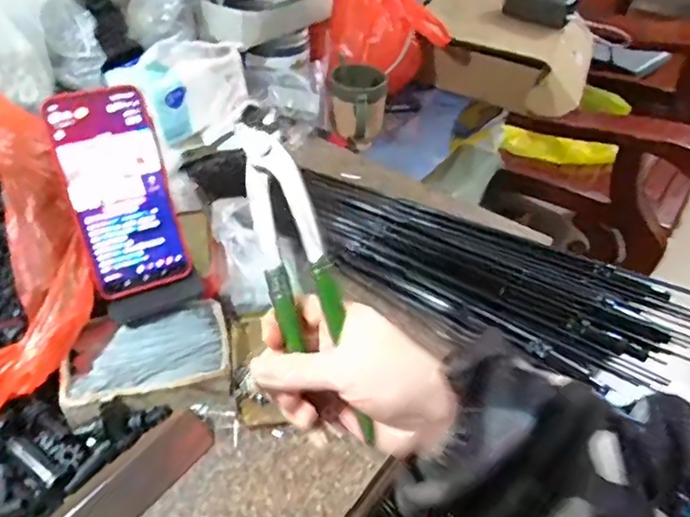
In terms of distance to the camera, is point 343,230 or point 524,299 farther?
point 343,230

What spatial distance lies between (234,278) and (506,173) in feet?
3.772

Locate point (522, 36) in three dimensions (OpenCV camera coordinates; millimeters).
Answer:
(330, -413, 1076)

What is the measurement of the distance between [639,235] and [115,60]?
53.39 inches

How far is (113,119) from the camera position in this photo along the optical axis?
1.539 ft

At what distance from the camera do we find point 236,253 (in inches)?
21.76

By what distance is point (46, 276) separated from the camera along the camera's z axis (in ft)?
1.476

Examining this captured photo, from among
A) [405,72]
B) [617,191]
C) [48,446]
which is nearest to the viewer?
[48,446]

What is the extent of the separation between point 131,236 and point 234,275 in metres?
0.104

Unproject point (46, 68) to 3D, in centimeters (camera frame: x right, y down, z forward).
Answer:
(-33.6, -21.4, 66.3)

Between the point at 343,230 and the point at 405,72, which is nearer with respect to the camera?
the point at 343,230

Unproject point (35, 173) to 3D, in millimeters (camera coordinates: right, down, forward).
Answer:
(-247, -68, 470)

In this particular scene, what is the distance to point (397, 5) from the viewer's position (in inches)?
35.40

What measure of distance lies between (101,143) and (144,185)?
46 millimetres

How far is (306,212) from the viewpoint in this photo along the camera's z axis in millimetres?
329

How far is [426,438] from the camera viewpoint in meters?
0.302

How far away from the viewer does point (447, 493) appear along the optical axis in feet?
0.936

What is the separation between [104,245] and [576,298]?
0.436 metres

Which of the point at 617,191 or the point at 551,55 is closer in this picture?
the point at 551,55

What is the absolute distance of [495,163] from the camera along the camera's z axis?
128.2 centimetres

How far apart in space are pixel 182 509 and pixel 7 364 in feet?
0.534

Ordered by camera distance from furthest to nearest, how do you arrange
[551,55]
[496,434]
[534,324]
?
[551,55]
[534,324]
[496,434]

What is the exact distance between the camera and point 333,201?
2.141 ft
